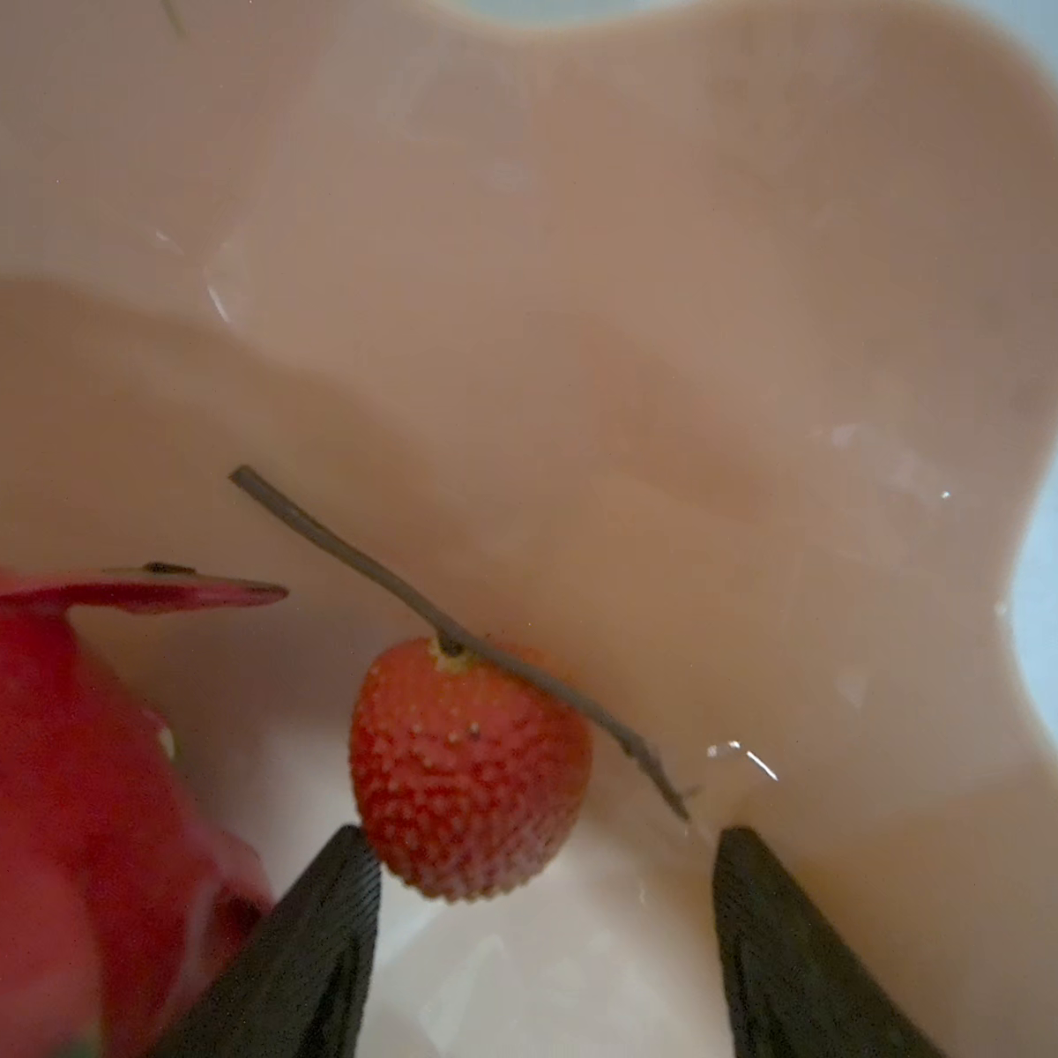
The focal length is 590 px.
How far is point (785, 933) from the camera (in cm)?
7.1
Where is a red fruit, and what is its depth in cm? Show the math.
Position in the image: (472, 751)
Edges: (352, 727), (568, 835)
Apparent size = √((568 - 352)² + (835 - 727)²) = 241 px
Actual size ≈ 4.0 cm
Depth = focal length × actual size / apparent size = 590 × 4.0 / 241 = 9.8 cm
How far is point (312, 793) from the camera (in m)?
0.122
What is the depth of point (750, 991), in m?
0.081
